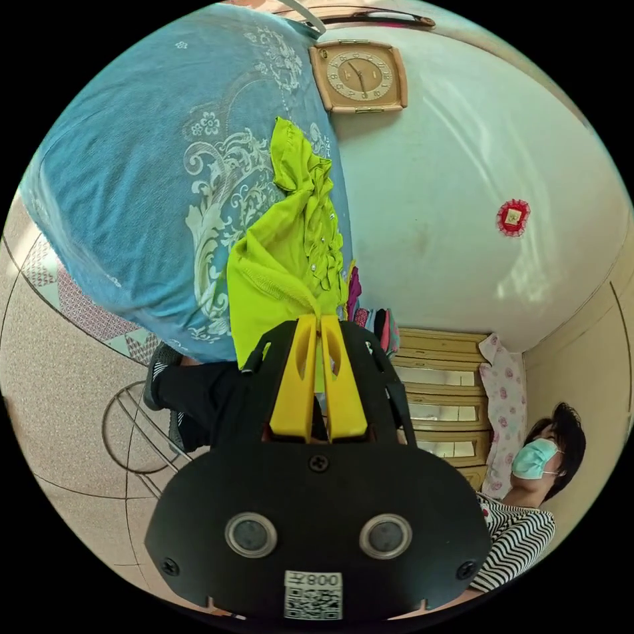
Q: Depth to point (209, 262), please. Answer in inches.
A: about 8.7in
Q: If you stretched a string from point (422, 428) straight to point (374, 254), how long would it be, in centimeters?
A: about 176.7cm
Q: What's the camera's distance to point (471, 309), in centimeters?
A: about 155.0cm
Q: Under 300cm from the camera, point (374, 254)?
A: yes
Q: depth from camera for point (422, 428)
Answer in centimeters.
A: about 154.9cm
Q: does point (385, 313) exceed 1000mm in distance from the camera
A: yes
